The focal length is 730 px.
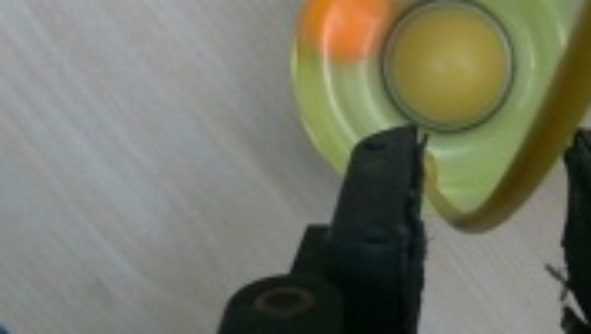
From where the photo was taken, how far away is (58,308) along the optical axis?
0.273 metres

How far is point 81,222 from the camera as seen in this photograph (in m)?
0.265

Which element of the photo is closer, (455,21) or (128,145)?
(455,21)

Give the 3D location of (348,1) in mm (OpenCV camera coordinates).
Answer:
(15, -44, 194)

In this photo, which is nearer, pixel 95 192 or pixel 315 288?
pixel 315 288

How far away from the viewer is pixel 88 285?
0.271m

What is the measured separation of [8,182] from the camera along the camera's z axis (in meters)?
0.262

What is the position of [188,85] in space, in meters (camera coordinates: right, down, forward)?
(-0.034, -0.028, 0.254)

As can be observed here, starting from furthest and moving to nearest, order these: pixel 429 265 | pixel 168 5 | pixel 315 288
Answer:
pixel 429 265
pixel 168 5
pixel 315 288

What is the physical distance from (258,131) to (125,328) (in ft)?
0.280

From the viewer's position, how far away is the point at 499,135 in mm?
198

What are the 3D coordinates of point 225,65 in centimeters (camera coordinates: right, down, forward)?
(-2.2, -3.4, 25.2)

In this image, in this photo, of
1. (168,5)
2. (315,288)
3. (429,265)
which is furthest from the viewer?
(429,265)

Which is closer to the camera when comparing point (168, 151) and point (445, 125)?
point (445, 125)

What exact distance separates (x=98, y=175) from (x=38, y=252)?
3.4cm

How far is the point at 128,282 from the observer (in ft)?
0.887

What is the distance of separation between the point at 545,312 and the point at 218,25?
0.533ft

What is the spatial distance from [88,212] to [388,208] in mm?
196

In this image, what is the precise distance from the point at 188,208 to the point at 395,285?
19.2cm

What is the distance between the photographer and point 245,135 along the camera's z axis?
0.846 feet

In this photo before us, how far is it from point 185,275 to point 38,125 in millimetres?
70

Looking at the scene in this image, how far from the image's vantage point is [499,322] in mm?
274

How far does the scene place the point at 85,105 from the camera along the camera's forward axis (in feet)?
0.839
